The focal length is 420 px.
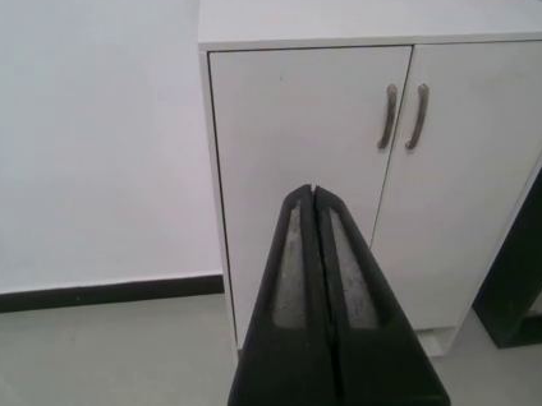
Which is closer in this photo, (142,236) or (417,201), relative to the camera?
(417,201)

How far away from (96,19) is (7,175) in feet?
1.324

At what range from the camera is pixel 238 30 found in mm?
519

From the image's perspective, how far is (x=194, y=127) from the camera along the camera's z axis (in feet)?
2.876

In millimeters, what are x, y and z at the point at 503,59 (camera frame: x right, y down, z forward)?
(309, -192, 556)

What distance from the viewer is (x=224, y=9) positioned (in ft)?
1.954

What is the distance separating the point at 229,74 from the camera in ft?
1.680

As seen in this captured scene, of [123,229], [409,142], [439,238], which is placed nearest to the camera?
[409,142]

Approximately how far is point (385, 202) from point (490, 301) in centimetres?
61.6

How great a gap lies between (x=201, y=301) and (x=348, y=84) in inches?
32.71

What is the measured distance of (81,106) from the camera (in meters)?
0.827

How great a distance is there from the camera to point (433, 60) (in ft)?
1.780

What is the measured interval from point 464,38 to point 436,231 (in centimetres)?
34.8

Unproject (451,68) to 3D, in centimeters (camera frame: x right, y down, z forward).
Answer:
(23.9, -17.8, 55.3)

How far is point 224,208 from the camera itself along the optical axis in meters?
0.631

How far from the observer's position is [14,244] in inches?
40.22

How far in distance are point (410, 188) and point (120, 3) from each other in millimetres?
579

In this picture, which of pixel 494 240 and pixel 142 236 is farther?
pixel 142 236

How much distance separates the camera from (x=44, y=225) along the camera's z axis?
0.996 meters

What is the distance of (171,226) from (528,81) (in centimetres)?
79.9

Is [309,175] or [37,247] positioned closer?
[309,175]

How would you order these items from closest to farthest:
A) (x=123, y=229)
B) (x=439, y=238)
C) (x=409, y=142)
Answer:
(x=409, y=142) → (x=439, y=238) → (x=123, y=229)

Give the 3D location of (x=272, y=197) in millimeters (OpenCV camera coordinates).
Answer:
(3, -8, 642)
